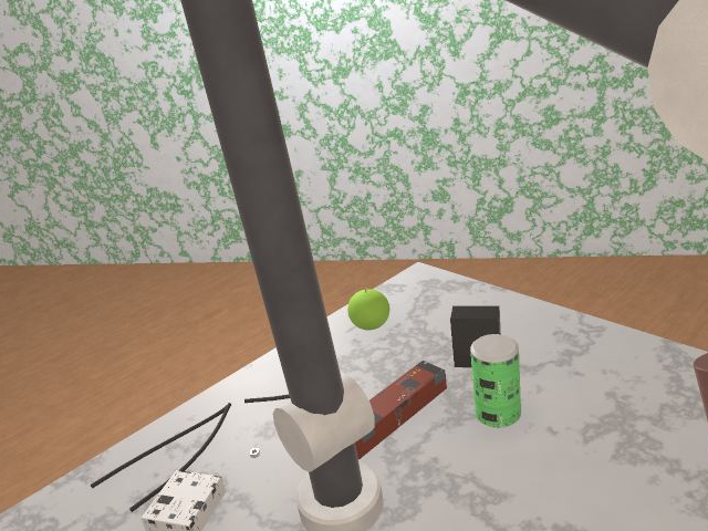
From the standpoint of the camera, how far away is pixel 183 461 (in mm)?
972

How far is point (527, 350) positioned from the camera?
1.096 metres

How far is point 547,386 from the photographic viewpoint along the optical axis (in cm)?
100.5

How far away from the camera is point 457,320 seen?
3.404ft

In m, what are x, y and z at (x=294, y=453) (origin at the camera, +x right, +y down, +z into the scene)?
(-0.070, 0.221, 0.775)

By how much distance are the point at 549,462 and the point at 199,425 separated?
529mm

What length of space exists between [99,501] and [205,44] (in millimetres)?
662

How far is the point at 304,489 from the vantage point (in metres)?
0.840

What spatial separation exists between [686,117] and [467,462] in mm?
683

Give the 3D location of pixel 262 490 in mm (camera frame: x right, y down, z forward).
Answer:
(-124, 307, 897)

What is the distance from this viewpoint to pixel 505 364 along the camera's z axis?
34.89 inches

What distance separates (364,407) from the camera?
2.519 feet

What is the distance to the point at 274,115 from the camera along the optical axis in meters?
0.634

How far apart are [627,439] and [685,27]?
73.0 centimetres

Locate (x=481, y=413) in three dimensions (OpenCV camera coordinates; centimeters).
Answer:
(18.3, 21.2, 93.9)

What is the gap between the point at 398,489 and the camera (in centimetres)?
86.4
